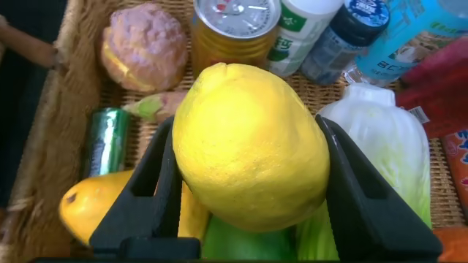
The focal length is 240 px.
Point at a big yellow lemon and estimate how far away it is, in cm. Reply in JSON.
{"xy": [248, 146], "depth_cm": 8.3}
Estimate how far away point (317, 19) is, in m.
0.174
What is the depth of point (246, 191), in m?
0.089
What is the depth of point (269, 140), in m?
0.084
